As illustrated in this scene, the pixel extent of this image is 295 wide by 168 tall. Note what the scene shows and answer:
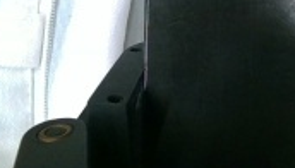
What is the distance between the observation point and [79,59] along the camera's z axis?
18.5 centimetres

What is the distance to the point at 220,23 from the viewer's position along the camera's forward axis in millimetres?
81

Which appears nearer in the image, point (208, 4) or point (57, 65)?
point (208, 4)

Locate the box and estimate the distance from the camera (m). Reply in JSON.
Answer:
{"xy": [268, 35], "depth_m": 0.078}

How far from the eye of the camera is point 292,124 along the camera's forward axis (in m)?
0.075

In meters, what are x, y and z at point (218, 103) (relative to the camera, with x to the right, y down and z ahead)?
(0.016, 0.004, 0.080)

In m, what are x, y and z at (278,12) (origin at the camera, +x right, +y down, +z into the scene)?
(0.029, -0.016, 0.077)

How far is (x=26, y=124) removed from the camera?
7.03 inches

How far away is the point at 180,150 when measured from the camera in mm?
81

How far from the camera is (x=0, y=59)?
17.1 cm

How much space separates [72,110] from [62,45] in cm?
3.1

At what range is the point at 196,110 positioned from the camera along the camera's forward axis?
81mm

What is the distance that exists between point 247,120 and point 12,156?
123 millimetres

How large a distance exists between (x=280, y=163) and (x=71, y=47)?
0.132 m

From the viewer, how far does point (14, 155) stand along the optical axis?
0.568 feet

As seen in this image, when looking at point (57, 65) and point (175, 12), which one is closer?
point (175, 12)

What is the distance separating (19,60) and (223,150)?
12.1 cm
